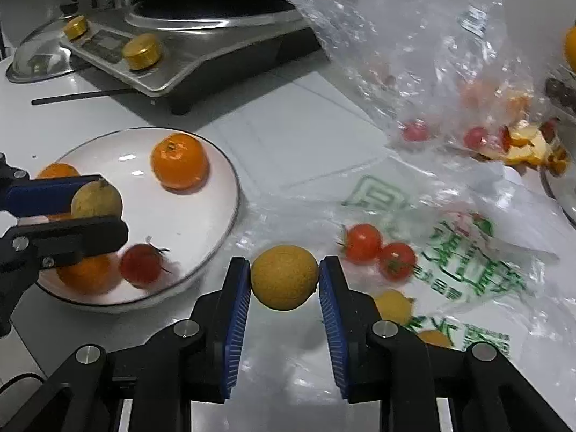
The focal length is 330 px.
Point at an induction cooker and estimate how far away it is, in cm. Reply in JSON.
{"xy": [192, 43], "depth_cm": 32.0}
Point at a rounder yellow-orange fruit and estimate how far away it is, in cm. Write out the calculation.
Location: (284, 278)
Endpoints: (285, 244), (285, 310)
Size in pixels = 310 - 244 = 66 px
Real size: about 2.4 cm
Distance from the camera = focal length * real size / size in pixels = 330 * 2.4 / 66 = 12.0 cm
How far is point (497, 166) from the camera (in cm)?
18.0
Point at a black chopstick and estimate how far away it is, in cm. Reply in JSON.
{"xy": [85, 95], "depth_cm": 38.4}
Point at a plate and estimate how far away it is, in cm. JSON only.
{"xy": [203, 215], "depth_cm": 23.7}
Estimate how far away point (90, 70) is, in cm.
45.0
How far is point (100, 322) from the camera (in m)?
0.173
